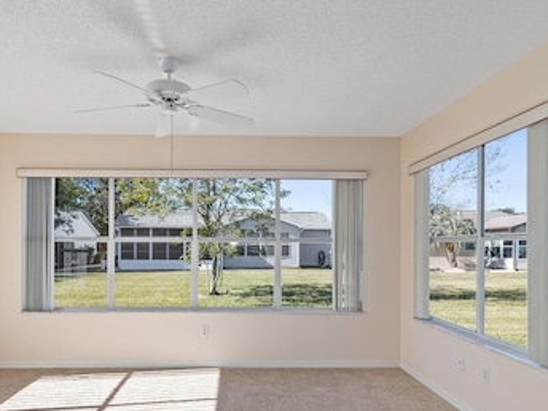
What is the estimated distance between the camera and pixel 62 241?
524 cm

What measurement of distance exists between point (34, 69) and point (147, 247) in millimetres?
2441

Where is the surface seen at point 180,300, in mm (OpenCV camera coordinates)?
(-1045, 1062, 5304)

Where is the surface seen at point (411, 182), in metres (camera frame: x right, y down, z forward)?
(1.41, -0.22, 5.21)

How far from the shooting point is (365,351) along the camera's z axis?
5284 millimetres

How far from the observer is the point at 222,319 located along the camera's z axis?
5.19 m

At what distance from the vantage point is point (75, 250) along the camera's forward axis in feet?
17.2

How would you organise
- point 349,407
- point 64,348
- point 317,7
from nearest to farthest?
point 317,7, point 349,407, point 64,348

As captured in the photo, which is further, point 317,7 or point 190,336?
point 190,336

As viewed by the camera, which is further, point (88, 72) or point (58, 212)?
point (58, 212)

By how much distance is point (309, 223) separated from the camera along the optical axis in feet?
18.3

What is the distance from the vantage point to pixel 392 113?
4607mm

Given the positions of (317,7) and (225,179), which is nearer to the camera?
(317,7)

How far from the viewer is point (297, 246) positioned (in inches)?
216

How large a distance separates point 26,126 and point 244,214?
95.5 inches

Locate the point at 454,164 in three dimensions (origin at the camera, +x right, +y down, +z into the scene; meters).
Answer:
(1.61, -0.34, 4.55)

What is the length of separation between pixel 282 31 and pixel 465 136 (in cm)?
197

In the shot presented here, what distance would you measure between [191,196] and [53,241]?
62.6 inches

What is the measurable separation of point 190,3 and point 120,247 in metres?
3.39

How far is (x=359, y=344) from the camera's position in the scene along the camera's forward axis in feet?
17.3

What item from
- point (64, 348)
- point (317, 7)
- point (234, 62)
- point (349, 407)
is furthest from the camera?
point (64, 348)

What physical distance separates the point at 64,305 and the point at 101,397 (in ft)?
5.20

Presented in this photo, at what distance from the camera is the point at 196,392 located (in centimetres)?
419
